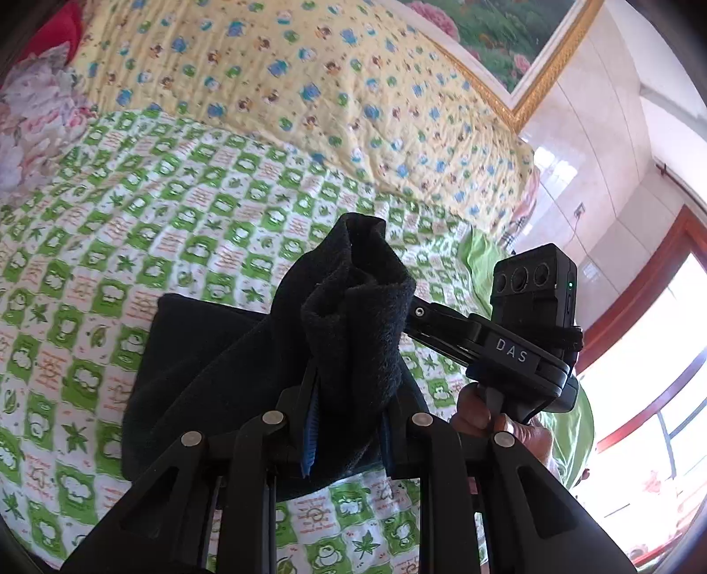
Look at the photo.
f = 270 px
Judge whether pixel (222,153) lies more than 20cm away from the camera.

Yes.

